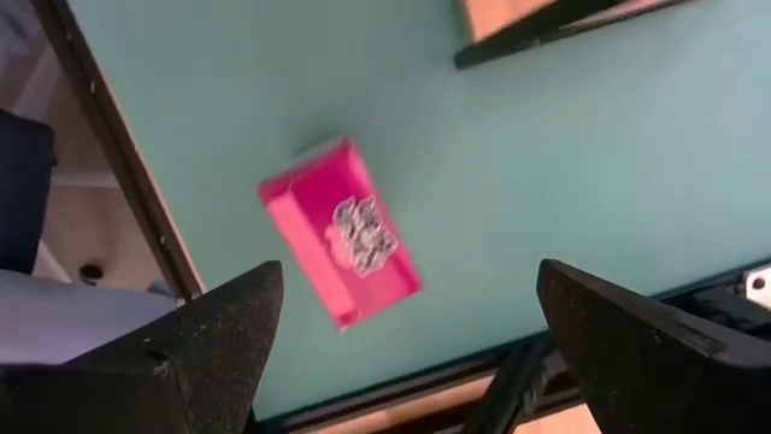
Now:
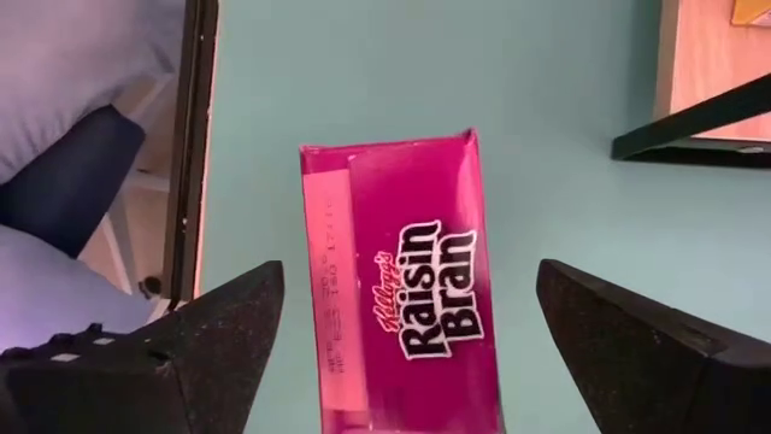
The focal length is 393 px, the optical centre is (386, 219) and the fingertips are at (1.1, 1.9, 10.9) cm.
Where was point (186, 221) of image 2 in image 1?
[163, 239]
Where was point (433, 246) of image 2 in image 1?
[354, 211]
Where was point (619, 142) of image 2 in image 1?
[459, 57]
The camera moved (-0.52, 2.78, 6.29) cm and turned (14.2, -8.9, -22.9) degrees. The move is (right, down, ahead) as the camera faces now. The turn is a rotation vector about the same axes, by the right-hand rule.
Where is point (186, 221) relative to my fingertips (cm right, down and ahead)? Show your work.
Match in image 1: (163, 239)
Lens distortion: small
Corrected for the turn = (163, 239) rotated by (-14.2, 8.9, 22.9) degrees = (224, 259)
Disparity in x = 224 - 186 = 38 px
Pixels from centre = 224 - 386 = -162 px
Depth = (focal length * move right - pixels from centre * move ahead) / disparity = (393 * (-0.52) - (-162) * 6.29) / 38 = (-204.36 - (-1018.98)) / 38 = 814.62 / 38 = 21.4 cm
Right of the camera = (x - centre x) * depth / focal length = (186 - 386) * 21.4 / 393 = -10.9 cm
Down from the camera = (y - centre y) * depth / focal length = (221 - 219) * 21.4 / 393 = 0.1 cm
Offset = (right, down, depth) - fingertips = (-10.9, 0.1, 21.4) - (1.1, 1.9, 10.9) = (-12.0, -1.8, 10.5) cm
Between the fingers? no
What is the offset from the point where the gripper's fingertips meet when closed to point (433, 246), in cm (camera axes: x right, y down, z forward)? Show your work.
Match in image 1: (354, 211)
Lens distortion: small
Corrected for the turn = (354, 211) rotated by (-14.2, 8.9, 22.9) degrees = (400, 308)
Disparity in y = 308 - 246 = 62 px
Pixels from centre = 308 - 219 = 89 px
Depth = (focal length * move down - pixels from centre * move ahead) / disparity = (393 * 2.78 - 89 * 6.29) / 62 = (1092.54 - 559.81) / 62 = 532.73 / 62 = 8.6 cm
Right of the camera = (x - centre x) * depth / focal length = (433 - 386) * 8.6 / 393 = 1.0 cm
Down from the camera = (y - centre y) * depth / focal length = (246 - 219) * 8.6 / 393 = 0.6 cm
Offset = (right, down, depth) - fingertips = (1.0, 0.6, 8.6) - (1.1, 1.9, 10.9) = (-0.1, -1.3, -2.3) cm
Between the fingers? no
